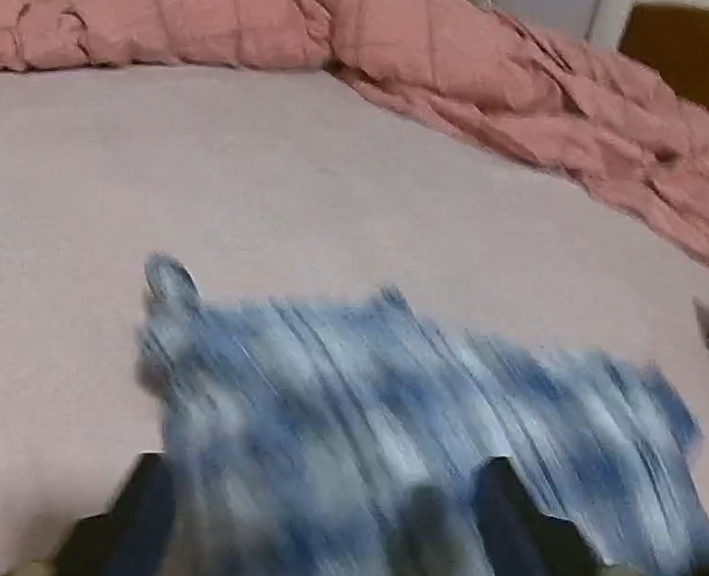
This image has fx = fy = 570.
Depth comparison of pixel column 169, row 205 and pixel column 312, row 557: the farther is pixel column 169, row 205.
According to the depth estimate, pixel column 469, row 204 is 549 millimeters from the camera.
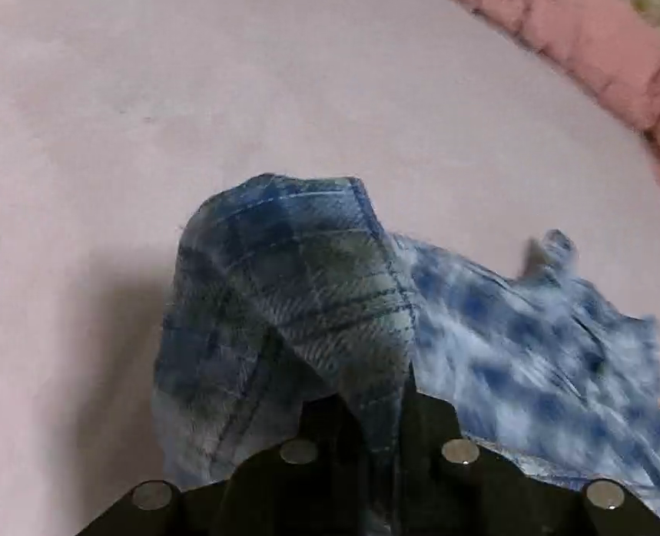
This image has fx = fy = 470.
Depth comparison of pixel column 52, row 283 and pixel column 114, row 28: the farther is pixel column 114, row 28.
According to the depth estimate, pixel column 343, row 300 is 95 millimeters from the camera.
